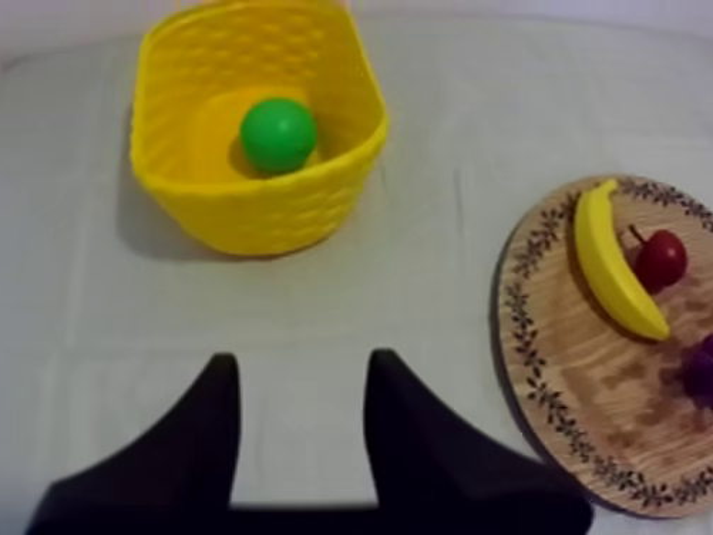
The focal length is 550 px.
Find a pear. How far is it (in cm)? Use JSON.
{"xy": [278, 133], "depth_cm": 45.9}
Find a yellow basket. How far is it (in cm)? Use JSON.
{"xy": [245, 221], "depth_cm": 41.0}
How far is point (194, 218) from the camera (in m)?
0.41
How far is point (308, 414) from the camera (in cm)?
41.1
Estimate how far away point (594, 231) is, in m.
0.42
